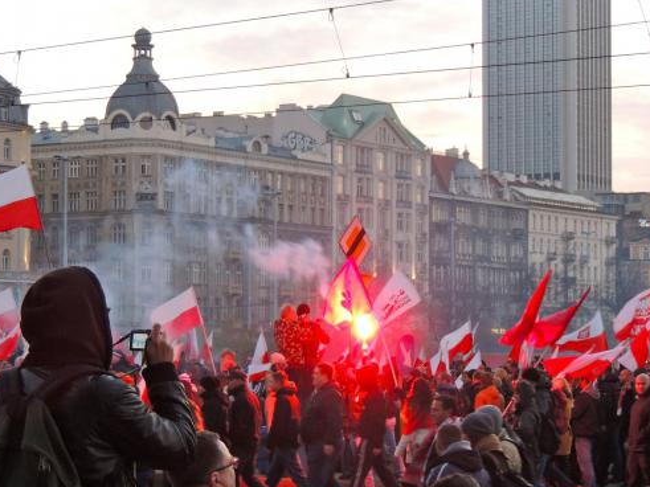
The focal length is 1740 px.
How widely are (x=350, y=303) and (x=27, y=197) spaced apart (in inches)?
287

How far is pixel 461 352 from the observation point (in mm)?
31629

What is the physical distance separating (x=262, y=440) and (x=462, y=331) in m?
10.6

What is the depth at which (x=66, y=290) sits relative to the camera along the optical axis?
4.75 metres

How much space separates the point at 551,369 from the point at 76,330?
63.7ft

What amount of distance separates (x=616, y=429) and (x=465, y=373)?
4047 millimetres

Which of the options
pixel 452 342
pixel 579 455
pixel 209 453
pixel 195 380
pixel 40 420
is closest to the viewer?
pixel 40 420

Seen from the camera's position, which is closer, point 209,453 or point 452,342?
point 209,453

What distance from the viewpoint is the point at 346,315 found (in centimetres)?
2347

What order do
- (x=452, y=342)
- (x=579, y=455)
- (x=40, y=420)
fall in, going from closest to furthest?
(x=40, y=420)
(x=579, y=455)
(x=452, y=342)

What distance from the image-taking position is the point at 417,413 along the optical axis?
53.1 ft

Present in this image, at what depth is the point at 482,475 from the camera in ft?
29.0

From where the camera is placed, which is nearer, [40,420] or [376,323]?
[40,420]

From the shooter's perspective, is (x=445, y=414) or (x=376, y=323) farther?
(x=376, y=323)

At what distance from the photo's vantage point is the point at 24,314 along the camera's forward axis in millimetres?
4746

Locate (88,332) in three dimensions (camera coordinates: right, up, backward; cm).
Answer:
(-64, -24, -473)

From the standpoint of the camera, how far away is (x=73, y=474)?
4.50 meters

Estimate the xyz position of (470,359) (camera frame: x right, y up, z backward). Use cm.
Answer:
(280, -223, -3338)

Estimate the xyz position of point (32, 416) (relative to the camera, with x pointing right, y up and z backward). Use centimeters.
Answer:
(-76, -45, -453)

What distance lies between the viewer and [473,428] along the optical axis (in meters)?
9.53

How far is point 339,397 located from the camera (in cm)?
1713

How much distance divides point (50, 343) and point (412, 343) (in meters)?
25.7

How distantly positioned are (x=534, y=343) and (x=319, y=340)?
401 centimetres
